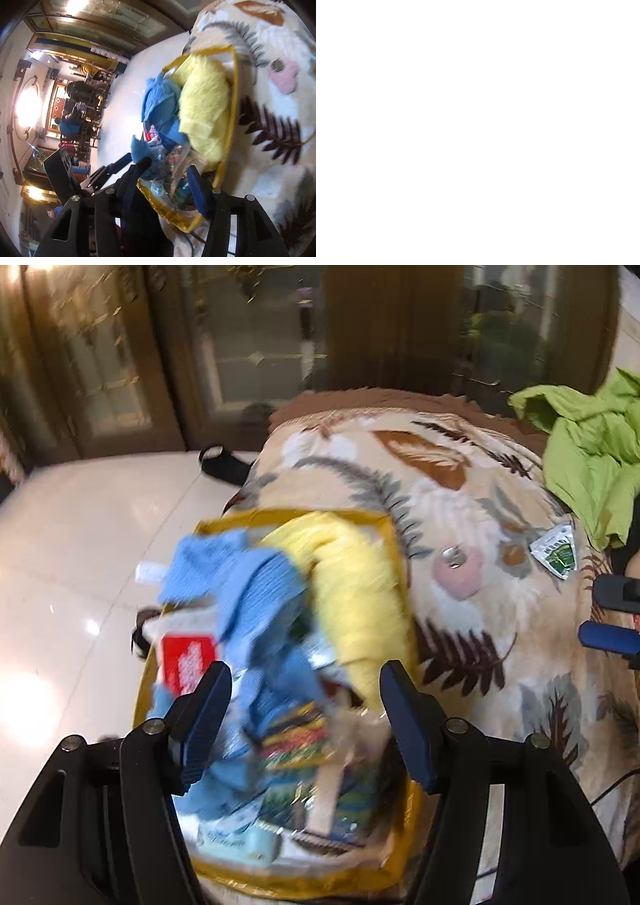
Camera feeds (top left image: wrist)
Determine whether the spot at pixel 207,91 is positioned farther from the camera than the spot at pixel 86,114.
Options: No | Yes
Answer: No
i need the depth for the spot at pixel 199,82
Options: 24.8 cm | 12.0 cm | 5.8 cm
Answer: 12.0 cm
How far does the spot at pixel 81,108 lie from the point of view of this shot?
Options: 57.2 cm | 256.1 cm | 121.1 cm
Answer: 256.1 cm
